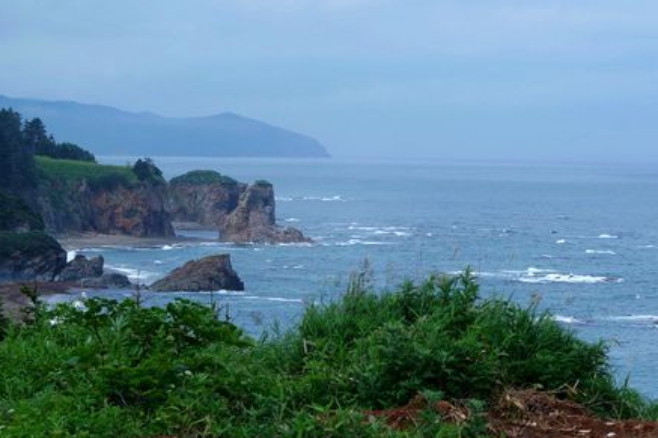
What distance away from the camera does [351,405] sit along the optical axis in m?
7.18

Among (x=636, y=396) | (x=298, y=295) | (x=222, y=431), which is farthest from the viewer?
(x=298, y=295)

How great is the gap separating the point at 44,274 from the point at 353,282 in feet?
224

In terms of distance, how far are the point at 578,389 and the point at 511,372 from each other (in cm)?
60

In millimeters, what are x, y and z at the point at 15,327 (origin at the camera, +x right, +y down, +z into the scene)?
(-2287, 792, 8029)

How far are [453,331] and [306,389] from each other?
5.30ft

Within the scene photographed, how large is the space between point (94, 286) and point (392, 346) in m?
61.9

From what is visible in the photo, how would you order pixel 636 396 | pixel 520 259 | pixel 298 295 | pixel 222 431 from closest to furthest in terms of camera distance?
pixel 222 431
pixel 636 396
pixel 298 295
pixel 520 259

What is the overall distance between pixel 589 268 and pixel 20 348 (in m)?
62.4

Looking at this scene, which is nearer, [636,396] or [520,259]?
[636,396]

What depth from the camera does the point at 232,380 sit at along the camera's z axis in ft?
22.1

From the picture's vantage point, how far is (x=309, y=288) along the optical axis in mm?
62887

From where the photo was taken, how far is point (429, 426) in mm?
6540

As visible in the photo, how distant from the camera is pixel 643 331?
43.2m

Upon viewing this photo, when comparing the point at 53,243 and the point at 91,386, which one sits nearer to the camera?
the point at 91,386

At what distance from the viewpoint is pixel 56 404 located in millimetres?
5968

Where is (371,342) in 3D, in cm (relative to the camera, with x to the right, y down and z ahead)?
(32, 92, 800)

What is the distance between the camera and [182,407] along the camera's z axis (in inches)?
249

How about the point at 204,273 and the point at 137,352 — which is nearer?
the point at 137,352

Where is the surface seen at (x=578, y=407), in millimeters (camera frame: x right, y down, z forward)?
(1849, 1394, 7823)

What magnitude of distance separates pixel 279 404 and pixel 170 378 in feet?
2.33

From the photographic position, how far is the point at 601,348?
853cm

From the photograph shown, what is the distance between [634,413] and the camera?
8135 millimetres
